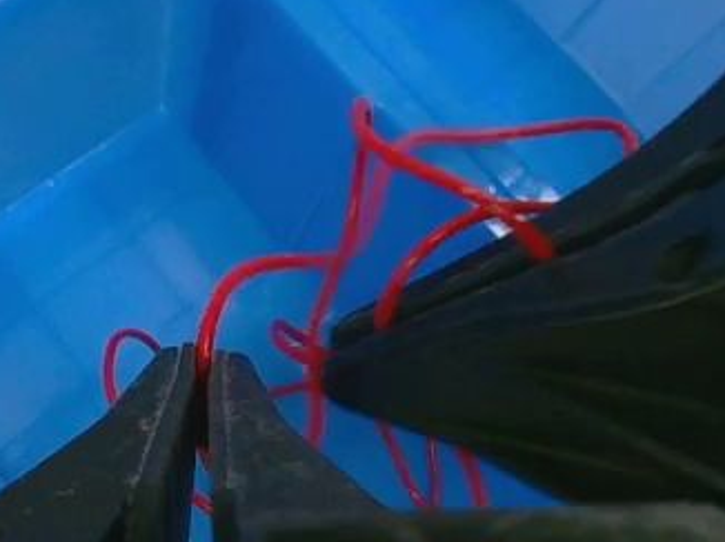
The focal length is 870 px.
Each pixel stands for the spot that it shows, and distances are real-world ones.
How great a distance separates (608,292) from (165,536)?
0.240ft

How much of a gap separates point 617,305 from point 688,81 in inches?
9.34

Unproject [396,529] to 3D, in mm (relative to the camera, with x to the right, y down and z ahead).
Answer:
(1, 10, 35)

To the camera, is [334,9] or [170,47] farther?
[170,47]

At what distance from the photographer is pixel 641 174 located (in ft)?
0.474

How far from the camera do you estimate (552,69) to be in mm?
372

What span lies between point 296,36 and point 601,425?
0.126m

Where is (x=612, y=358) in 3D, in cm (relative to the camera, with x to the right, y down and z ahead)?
(3.9, 1.4, 14.5)

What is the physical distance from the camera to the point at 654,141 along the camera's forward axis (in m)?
0.147

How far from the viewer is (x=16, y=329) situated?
0.279m

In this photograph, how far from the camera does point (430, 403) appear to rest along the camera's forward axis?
16.5 centimetres

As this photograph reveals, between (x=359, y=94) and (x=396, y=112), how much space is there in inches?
0.42

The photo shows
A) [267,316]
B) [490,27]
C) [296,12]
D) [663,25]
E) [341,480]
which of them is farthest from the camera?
[490,27]

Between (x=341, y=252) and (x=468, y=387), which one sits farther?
(x=341, y=252)

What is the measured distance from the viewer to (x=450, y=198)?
22.2cm

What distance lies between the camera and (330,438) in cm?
29.7

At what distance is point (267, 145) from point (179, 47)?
0.042 metres

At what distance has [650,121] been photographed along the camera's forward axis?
365mm

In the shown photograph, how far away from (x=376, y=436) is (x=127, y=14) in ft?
0.525

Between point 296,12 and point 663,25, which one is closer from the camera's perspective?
point 296,12

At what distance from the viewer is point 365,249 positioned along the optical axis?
0.268 metres

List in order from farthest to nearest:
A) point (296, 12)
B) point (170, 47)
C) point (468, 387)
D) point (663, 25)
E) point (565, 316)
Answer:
point (663, 25) > point (170, 47) > point (296, 12) > point (468, 387) > point (565, 316)

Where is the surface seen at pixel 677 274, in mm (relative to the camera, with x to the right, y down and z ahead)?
(43, 0, 127)
